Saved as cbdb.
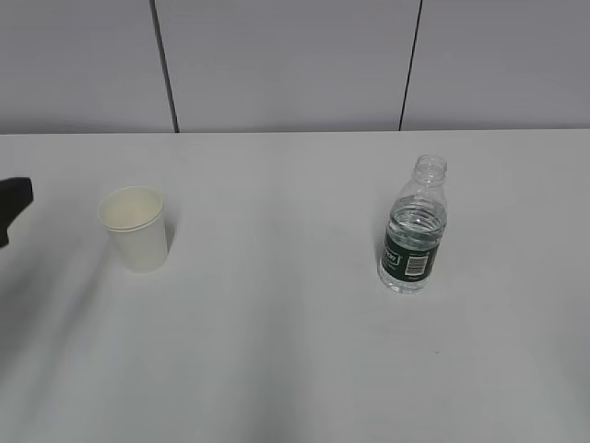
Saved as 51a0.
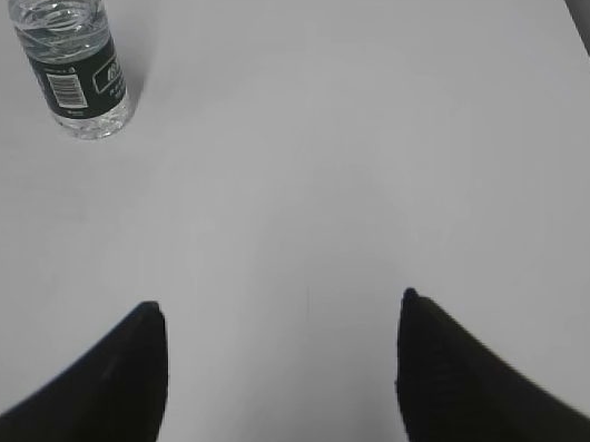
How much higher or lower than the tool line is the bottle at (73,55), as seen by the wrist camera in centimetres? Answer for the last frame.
up: 1.6 centimeters
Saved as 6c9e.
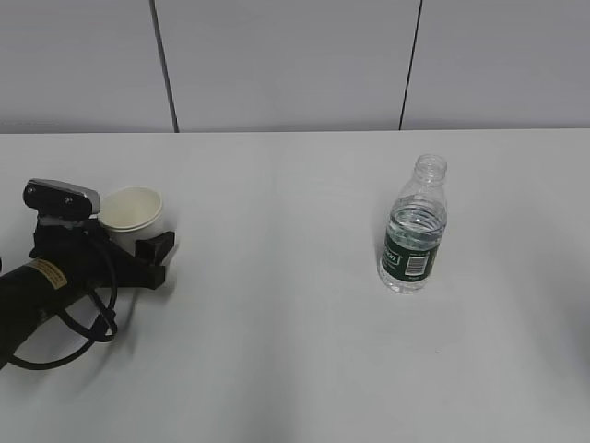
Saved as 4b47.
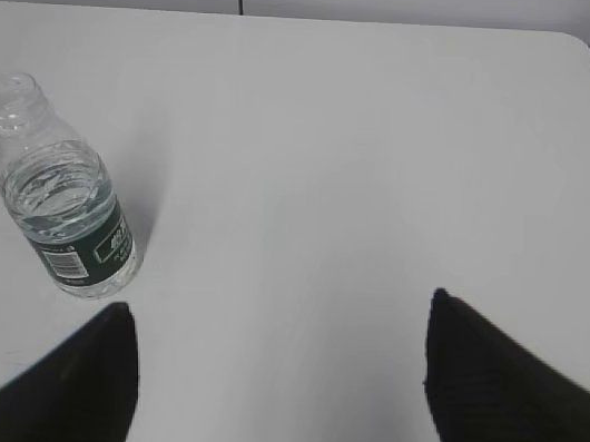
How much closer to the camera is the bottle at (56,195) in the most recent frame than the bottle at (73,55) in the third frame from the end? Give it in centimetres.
5.8 centimeters
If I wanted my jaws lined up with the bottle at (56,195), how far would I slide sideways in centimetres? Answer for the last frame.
left: 12.5 centimeters
